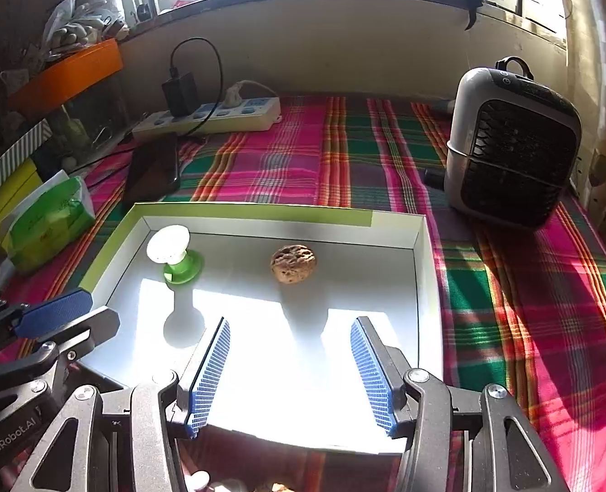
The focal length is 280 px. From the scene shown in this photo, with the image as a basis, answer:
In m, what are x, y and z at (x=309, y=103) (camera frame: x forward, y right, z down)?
(0.423, 0.013, -0.236)

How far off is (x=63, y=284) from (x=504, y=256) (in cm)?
42.2

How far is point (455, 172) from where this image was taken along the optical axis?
0.669 ft

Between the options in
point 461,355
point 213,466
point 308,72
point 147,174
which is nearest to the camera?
point 213,466

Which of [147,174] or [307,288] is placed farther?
[147,174]

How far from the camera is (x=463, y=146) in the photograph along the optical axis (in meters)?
0.184

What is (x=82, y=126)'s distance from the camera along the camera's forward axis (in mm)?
379

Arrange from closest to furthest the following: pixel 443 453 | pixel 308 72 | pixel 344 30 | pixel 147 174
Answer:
pixel 443 453 < pixel 147 174 < pixel 344 30 < pixel 308 72

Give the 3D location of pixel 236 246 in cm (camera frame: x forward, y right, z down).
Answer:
(22.1, -5.3, 0.0)

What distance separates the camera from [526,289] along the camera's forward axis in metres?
0.172

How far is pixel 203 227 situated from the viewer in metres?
0.227

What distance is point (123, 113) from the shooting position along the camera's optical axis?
0.476 m

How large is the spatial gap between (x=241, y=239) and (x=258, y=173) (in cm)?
9.8

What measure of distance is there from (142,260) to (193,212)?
6.7 centimetres

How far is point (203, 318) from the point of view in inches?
7.10

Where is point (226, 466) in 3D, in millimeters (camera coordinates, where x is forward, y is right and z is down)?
(116, -41, 123)

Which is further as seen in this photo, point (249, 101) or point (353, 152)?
point (249, 101)

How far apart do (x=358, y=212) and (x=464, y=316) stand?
0.343ft

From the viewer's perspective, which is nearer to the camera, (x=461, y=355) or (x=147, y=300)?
(x=461, y=355)

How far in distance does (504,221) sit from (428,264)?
0.370 feet

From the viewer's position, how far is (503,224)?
8.04 inches

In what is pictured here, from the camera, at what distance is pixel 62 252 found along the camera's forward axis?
242mm

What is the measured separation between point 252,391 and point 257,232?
0.121 metres
